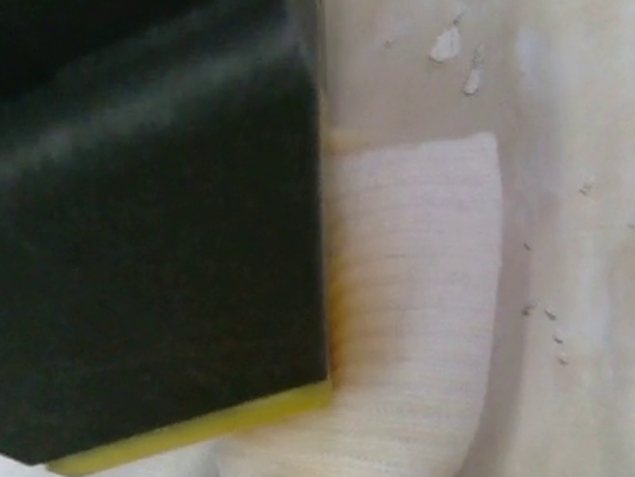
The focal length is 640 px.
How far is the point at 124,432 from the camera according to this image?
0.066 m

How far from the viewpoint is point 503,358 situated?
4.04 inches

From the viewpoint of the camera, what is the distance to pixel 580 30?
116mm

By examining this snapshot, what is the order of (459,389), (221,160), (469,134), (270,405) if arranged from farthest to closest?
1. (469,134)
2. (459,389)
3. (270,405)
4. (221,160)

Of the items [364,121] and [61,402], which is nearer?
[61,402]

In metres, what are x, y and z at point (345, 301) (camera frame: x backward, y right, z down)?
(-0.096, 0.004, 0.010)

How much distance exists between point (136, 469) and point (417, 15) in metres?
0.111

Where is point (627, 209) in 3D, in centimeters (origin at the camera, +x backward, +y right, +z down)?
(-10.0, 4.9, -0.5)

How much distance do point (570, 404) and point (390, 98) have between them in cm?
7.1

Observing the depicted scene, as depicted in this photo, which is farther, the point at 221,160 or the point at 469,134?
the point at 469,134

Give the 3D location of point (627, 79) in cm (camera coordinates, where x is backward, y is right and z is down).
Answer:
(-10.8, 5.2, -2.7)

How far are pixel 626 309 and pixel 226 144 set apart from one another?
0.075 metres

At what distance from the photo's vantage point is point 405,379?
8.9 centimetres

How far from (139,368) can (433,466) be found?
0.151 ft

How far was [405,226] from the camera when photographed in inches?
3.86

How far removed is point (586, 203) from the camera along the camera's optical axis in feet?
0.341

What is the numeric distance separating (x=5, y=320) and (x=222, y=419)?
0.077ft

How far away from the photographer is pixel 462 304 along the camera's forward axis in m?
0.094

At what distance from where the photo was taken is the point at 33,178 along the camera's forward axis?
0.047m

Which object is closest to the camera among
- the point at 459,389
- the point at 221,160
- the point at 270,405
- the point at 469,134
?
the point at 221,160

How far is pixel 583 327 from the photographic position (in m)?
0.097
